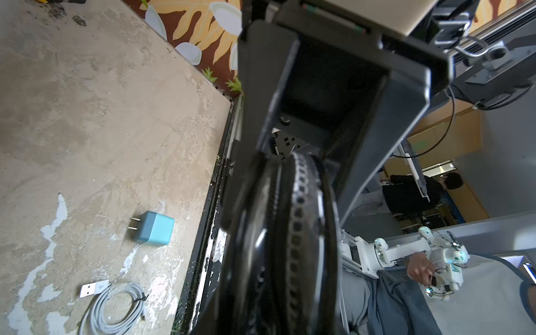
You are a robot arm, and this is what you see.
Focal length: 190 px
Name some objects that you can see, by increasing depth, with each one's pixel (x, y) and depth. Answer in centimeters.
white USB cable: [97, 323], 22.5 cm
blue charger plug: [153, 228], 28.5 cm

